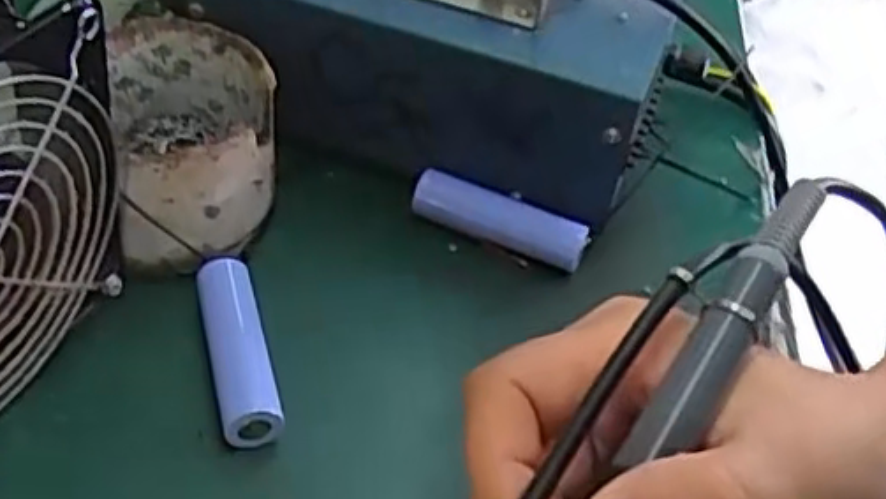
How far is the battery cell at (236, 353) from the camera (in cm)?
33.6
